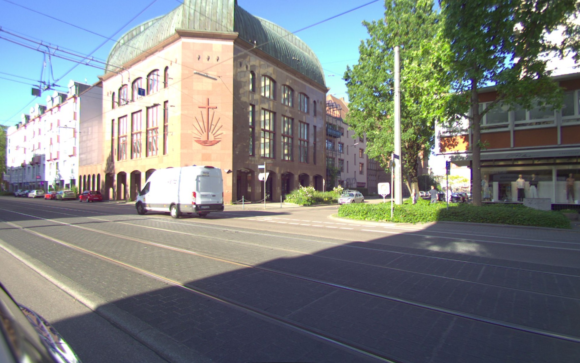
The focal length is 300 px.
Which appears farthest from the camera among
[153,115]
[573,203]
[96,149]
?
[96,149]

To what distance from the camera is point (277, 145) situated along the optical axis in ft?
117

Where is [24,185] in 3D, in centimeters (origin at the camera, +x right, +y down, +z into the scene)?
(-6108, 108, 7037)

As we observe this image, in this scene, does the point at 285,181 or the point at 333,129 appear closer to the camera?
the point at 285,181

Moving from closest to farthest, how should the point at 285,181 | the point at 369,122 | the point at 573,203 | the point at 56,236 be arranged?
the point at 56,236, the point at 573,203, the point at 369,122, the point at 285,181

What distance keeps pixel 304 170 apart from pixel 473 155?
73.0ft

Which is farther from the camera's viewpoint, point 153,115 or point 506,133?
point 153,115

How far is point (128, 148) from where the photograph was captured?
36.2 metres

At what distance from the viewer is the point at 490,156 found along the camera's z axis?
19.9 meters

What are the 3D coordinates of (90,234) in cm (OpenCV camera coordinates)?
(-612, 164, 948)

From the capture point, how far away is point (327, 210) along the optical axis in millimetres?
26504

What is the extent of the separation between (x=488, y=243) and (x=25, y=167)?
8871cm

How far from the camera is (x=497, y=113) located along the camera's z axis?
19613 millimetres

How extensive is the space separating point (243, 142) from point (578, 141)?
992 inches

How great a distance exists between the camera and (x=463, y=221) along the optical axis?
46.6ft

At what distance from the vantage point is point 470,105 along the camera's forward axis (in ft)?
55.1

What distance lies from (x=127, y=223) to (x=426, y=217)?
1345 cm

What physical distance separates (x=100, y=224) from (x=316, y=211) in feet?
51.2

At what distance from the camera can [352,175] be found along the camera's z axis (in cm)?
6520

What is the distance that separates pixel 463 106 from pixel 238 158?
1986 cm

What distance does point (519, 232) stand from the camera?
38.2 feet

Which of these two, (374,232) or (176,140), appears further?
(176,140)

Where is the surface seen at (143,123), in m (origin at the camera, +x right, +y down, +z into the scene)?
(-16.11, -6.19, 34.04)
